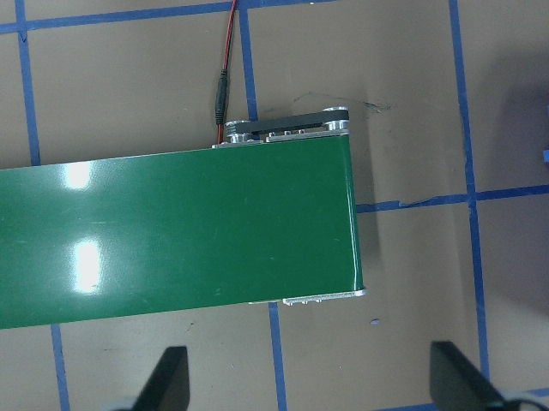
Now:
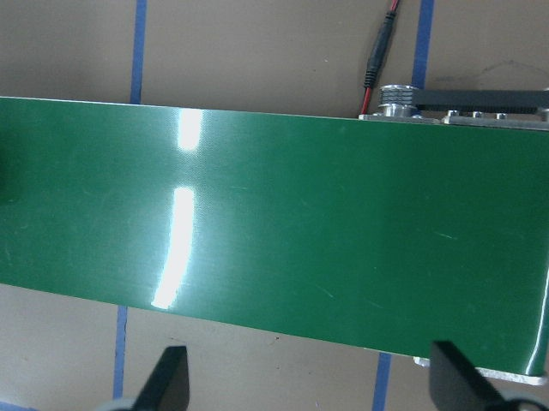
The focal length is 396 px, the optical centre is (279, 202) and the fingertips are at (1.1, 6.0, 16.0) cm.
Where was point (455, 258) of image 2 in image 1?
[290, 230]
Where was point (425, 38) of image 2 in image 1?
[251, 85]
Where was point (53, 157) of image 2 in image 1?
out of view
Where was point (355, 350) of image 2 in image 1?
[251, 314]
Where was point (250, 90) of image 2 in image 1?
[130, 139]
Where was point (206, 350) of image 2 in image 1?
[136, 351]
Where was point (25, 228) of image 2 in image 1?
out of view
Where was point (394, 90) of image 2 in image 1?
[233, 124]
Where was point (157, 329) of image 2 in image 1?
[90, 344]
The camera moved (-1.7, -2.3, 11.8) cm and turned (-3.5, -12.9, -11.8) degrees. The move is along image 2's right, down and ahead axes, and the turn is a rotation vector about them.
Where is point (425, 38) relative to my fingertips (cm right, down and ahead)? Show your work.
Match in image 1: (251, 85)
Lens distortion: small
With the camera's turn undone = (251, 85) rotated by (3.5, 12.9, 11.8) degrees = (369, 62)
Parallax in x = 369 − 425 = -56 px
Pixels from centre = 369 − 279 = 90 px
Depth = (focal length × move right − pixels from centre × move ahead) ÷ parallax = (396 × (-1.7) − 90 × 11.8) ÷ (-56) = (-673.2 − 1062) ÷ (-56) = -1735.2 ÷ (-56) = 31.0 cm
Right of the camera = (x − centre x) × depth ÷ focal length = (425 − 279) × 31.0 ÷ 396 = 11.4 cm
Down from the camera = (y − centre y) × depth ÷ focal length = (38 − 202) × 31.0 ÷ 396 = -12.8 cm
From the fingertips = (right, down, depth) − fingertips = (11.4, -12.8, 31.0) − (1.1, 6.0, 16.0) = (10.3, -18.8, 15.0) cm
Between the fingers? no
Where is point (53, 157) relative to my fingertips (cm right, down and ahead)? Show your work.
Match in image 1: out of view, so can't triangulate
Depth by eye ≈ 30.2 cm
Right of the camera = (x − centre x) × depth ÷ focal length = (53 − 279) × 30.2 ÷ 396 = -17.2 cm
Down from the camera = (y − centre y) × depth ÷ focal length = (157 − 202) × 30.2 ÷ 396 = -3.4 cm
From the fingertips = (right, down, depth) − fingertips = (-17.2, -3.4, 30.2) − (1.1, 6.0, 16.0) = (-18.3, -9.4, 14.2) cm
Between the fingers? no
